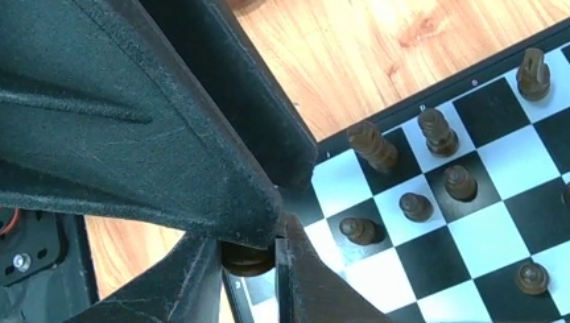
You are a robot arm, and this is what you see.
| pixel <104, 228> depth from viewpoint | 0.43 m |
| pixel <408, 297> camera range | 0.31 m |
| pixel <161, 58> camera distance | 0.11 m |
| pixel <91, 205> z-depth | 0.12 m |
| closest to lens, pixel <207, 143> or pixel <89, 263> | pixel <207, 143> |
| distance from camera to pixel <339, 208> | 0.34 m |
